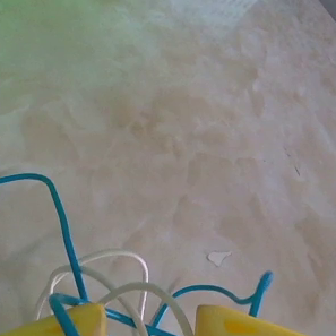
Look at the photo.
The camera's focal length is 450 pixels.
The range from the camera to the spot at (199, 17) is 12.0 in.
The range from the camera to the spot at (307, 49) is 16.5 in.
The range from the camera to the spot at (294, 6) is 18.2 in.
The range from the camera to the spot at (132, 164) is 7.5 in.
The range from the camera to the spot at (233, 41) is 12.6 in.
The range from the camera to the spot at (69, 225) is 6.1 in.
